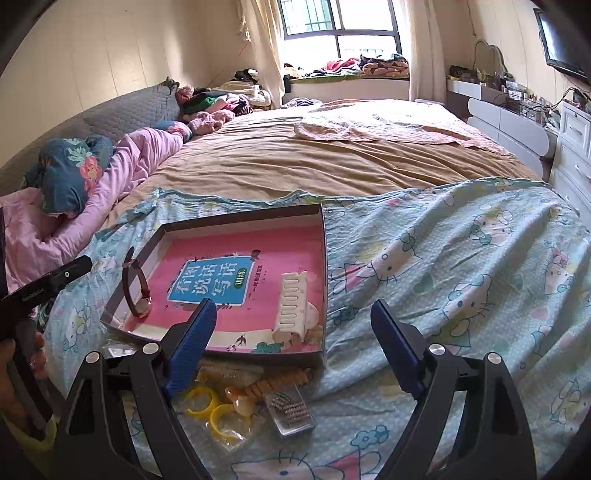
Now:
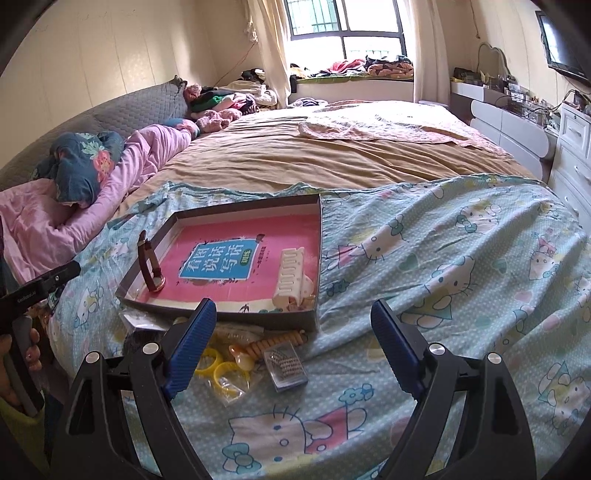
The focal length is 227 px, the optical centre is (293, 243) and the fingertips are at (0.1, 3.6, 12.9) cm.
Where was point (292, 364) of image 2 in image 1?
[298, 410]
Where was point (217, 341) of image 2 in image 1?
[212, 380]
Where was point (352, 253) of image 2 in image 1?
[361, 274]
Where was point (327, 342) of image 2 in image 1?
[336, 382]
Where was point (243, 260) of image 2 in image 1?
[238, 282]
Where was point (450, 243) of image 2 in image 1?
[466, 258]
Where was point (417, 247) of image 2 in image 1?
[432, 265]
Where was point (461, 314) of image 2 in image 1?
[479, 339]
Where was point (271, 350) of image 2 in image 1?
[273, 394]
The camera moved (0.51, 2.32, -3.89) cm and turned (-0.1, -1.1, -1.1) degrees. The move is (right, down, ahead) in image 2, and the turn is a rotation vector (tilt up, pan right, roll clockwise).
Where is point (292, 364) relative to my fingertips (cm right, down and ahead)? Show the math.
In image 1: (298, 410)
Lens distortion: too large to triangulate
Estimated depth ≈ 18.5 cm
Right of the camera ≈ -0.1 cm
Down from the camera ≈ 11.0 cm
Offset = (right, down, depth) - fingertips = (-0.1, 11.0, 18.5) - (0.1, 3.6, 12.9) = (-0.2, 7.4, 5.6) cm
Would the fingertips close on that exact spot? no
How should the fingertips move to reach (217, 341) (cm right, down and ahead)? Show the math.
In image 1: (212, 380)
Lens distortion: too large to triangulate
Estimated depth ≈ 21.4 cm
Right of the camera ≈ -8.0 cm
Down from the camera ≈ 10.4 cm
Offset = (right, down, depth) - fingertips = (-8.0, 10.4, 21.4) - (0.1, 3.6, 12.9) = (-8.1, 6.8, 8.5) cm
Would the fingertips close on that exact spot? no
